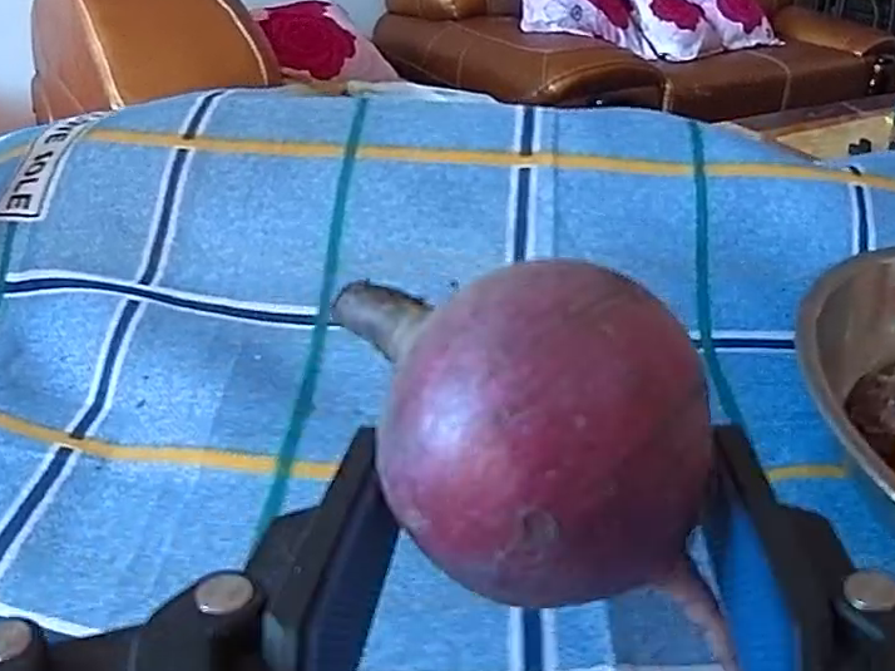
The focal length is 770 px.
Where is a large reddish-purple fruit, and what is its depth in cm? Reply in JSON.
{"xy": [545, 422], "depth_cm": 8.6}
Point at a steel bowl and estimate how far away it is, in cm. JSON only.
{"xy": [880, 307], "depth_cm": 31.2}
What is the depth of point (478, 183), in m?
0.331
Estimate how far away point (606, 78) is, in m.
2.125
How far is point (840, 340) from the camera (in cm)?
28.8
